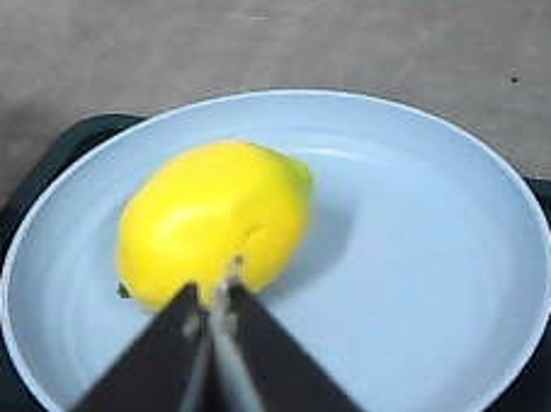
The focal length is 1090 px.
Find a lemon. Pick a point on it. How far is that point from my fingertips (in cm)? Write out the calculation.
Where the fingertips would meet: at (219, 363), depth ≈ 12.3 cm
Lemon: at (226, 207), depth ≈ 37.8 cm
Ahead = object depth - fingertip depth = 37.8 - 12.3 = 25.5 cm
Right of the fingertips ≈ 0.4 cm
Down from the fingertips ≈ 0.7 cm
Total distance = √(ahead² + right² + down²) = √(25.5² + 0.4² + 0.7²) = 25.5 cm
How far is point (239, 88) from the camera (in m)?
0.53
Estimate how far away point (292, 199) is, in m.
0.39
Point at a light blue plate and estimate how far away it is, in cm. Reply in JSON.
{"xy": [416, 292], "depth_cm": 40.1}
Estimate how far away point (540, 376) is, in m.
0.37
